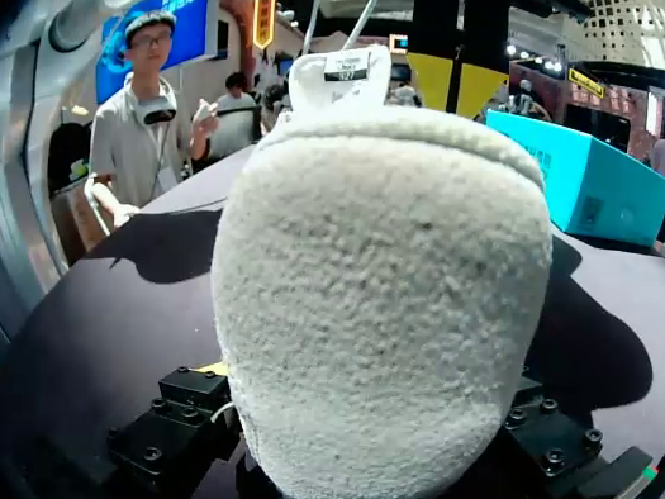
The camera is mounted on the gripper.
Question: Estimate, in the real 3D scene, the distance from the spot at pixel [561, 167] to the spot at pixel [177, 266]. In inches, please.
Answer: Roughly 19.0 in in a straight line.

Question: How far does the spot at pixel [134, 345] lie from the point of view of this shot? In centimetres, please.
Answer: Estimated at 13.8 cm.

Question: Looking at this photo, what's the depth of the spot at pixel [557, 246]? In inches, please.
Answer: Close to 9.2 in.

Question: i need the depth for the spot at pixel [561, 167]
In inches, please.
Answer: Around 10.2 in.

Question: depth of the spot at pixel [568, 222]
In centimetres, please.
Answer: It's 25.2 cm away.

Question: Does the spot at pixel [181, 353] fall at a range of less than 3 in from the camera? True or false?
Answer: False.

